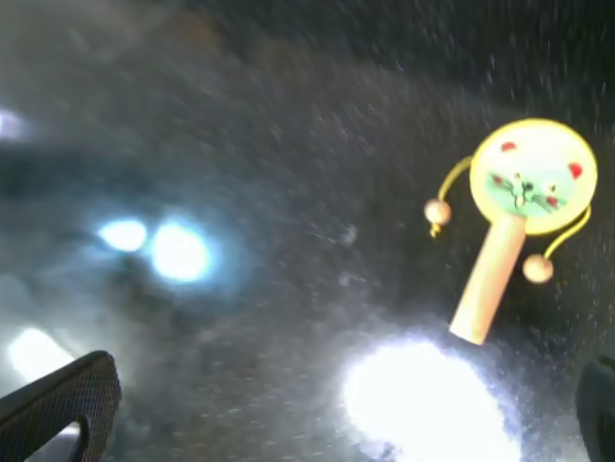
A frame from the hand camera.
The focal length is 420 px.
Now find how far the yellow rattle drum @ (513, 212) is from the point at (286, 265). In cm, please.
~11.6 centimeters
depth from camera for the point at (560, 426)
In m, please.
~0.172 meters
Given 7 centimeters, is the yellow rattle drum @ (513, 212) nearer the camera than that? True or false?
false
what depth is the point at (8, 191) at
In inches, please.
~13.0 inches
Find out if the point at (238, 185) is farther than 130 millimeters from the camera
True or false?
true
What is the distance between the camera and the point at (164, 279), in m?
~0.263 meters
